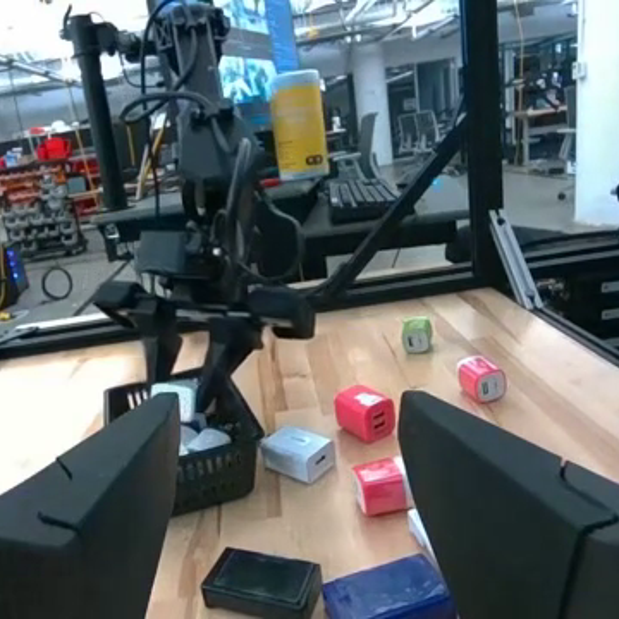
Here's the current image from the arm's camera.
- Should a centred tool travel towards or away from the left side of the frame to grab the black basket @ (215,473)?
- Towards
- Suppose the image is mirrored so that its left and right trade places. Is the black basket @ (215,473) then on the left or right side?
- Right
